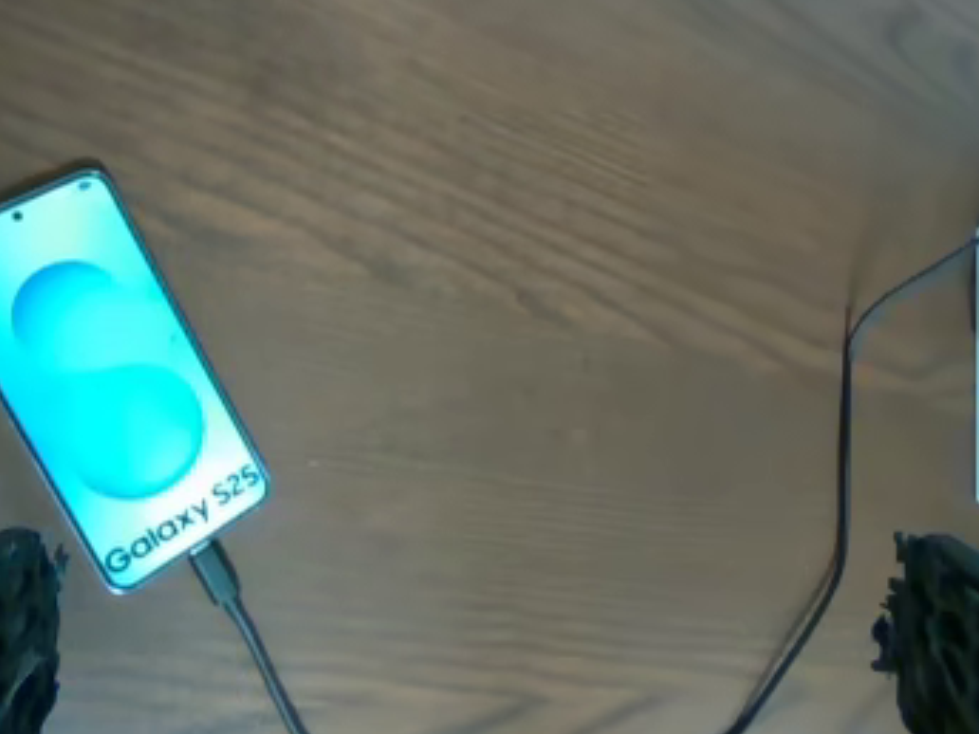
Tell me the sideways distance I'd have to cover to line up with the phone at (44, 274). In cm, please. 15.4 cm to the left.
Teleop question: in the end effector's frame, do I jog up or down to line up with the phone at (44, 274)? Down.
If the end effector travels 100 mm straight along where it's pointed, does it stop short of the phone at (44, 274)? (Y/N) Y.
